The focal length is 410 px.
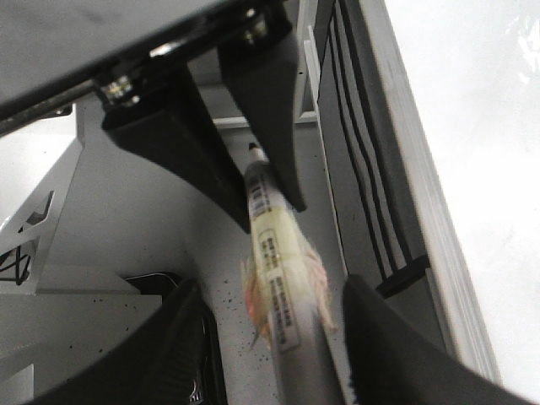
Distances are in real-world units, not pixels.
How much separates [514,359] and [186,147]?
21.0 cm

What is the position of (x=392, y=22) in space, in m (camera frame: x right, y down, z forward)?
(0.094, -0.135, 0.327)

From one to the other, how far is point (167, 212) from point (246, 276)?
105.2cm

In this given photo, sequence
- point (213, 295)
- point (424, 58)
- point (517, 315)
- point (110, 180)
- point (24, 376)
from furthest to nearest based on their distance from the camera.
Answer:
point (110, 180), point (213, 295), point (24, 376), point (424, 58), point (517, 315)

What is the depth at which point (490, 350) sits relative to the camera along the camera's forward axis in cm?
23.2

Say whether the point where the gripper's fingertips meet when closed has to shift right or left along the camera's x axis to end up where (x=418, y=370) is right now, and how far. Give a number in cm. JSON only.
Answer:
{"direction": "right", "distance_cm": 2.4}

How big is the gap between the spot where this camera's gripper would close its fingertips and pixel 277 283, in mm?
6

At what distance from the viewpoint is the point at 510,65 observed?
25.3 centimetres

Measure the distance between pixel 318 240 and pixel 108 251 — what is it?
0.561 metres

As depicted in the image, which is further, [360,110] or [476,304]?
[360,110]

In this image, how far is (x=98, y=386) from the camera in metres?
0.066

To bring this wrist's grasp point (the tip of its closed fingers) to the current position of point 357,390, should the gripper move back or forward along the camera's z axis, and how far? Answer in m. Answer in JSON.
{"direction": "back", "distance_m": 0.023}

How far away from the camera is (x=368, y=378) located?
0.084m

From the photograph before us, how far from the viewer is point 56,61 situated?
3.95 inches

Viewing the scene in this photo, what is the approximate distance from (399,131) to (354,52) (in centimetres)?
20.6

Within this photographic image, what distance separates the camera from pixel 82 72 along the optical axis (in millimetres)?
105

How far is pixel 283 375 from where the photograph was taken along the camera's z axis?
100mm

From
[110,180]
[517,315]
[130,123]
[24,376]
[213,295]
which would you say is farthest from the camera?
[110,180]

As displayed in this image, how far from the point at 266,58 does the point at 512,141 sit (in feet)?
0.643

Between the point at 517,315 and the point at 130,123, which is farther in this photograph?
the point at 517,315

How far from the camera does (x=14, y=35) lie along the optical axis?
9.4cm

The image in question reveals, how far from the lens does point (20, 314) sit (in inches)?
19.07

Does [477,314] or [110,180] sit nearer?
[477,314]

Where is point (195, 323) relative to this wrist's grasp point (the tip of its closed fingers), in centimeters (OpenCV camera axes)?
(-1.8, -0.2, -2.3)

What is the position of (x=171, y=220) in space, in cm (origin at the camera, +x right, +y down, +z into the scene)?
(-28.1, 7.4, 114.0)

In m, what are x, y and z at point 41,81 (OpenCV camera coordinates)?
(-0.058, -0.028, 0.104)

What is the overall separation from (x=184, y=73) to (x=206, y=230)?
1.009m
